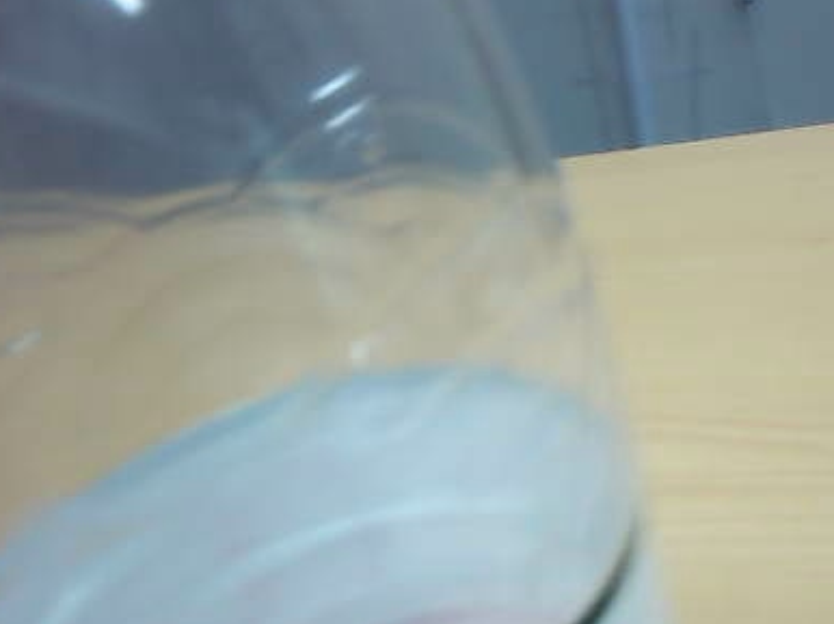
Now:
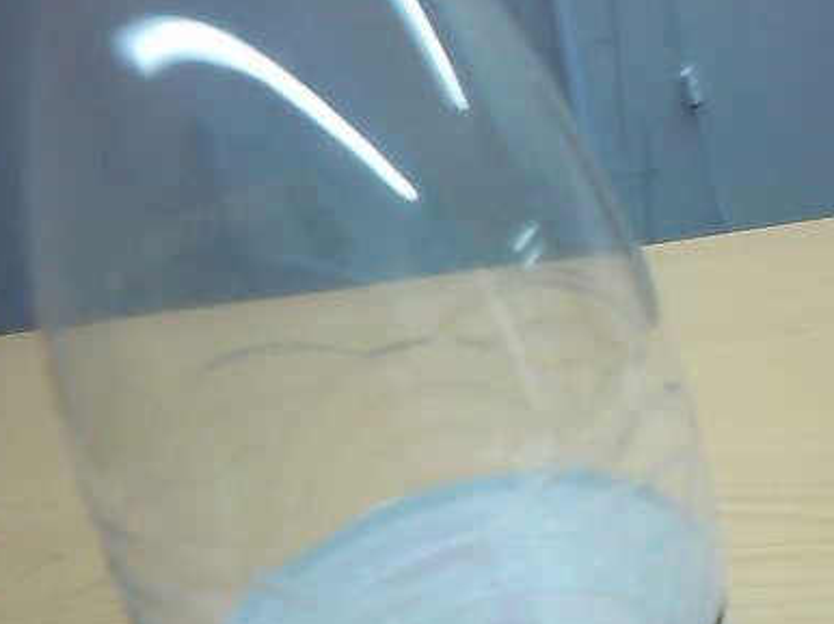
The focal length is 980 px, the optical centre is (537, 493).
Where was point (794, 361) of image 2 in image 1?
[812, 273]
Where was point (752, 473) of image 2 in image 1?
[751, 397]
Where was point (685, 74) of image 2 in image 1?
out of view
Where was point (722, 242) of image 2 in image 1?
[752, 142]
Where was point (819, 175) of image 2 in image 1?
out of view
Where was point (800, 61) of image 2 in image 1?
out of view
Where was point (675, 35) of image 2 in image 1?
out of view
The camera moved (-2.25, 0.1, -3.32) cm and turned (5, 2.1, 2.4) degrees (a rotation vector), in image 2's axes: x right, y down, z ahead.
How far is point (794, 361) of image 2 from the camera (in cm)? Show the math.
Match in image 1: (812, 273)
Lens distortion: small
With the camera's turn undone = (812, 273) rotated by (-5, -2.1, -2.4) degrees = (762, 353)
Parallax in x = 762 - 794 = -32 px
Pixels from centre = 762 - 537 = 225 px
Depth = (focal length * move right - pixels from centre * move ahead) / parallax = (980 * (-2.25) - 225 * (-3.32)) / (-32) = (-2205 - (-747)) / (-32) = -1458 / (-32) = 45.6 cm
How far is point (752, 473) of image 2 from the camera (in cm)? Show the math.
Match in image 1: (751, 397)
Lens distortion: small
With the camera's turn undone = (751, 397) rotated by (-5, -2.1, -2.4) degrees = (710, 475)
Parallax in x = 710 - 752 = -42 px
Pixels from centre = 710 - 537 = 173 px
Depth = (focal length * move right - pixels from centre * move ahead) / parallax = (980 * (-2.25) - 173 * (-3.32)) / (-42) = (-2205 - (-574.36)) / (-42) = -1630.64 / (-42) = 38.8 cm
